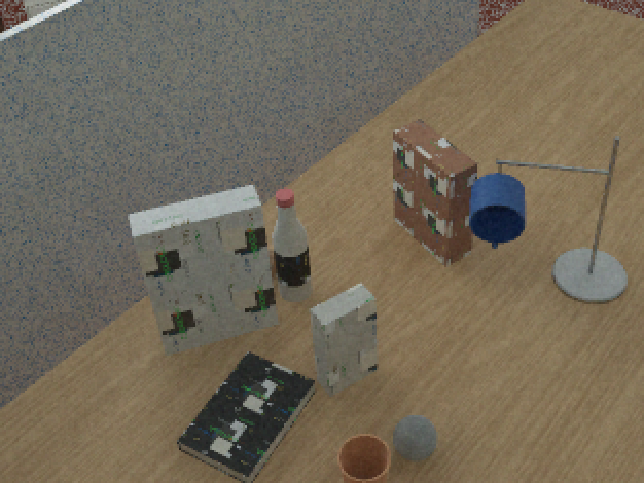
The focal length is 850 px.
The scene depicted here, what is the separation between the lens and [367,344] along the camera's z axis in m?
1.364

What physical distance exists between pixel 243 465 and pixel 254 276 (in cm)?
29.9

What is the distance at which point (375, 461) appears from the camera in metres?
1.264

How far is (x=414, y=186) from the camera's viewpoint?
1.551 m

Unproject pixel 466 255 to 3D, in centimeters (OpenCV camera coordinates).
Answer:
(27.1, 2.7, 159.8)

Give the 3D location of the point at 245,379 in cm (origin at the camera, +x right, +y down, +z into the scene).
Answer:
(-12.1, 22.1, 140.1)

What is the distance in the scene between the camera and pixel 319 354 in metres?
1.347

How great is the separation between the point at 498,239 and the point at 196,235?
49.7 centimetres

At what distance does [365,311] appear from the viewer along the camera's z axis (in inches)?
51.51

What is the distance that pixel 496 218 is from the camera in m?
1.452

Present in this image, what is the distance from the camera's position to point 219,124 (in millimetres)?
1833

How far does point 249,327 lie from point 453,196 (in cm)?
41.9

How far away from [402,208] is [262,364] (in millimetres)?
422

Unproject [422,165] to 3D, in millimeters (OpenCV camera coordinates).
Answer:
(178, -134, 1493)

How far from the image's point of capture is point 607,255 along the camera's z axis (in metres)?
1.558

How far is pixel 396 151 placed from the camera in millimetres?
1554
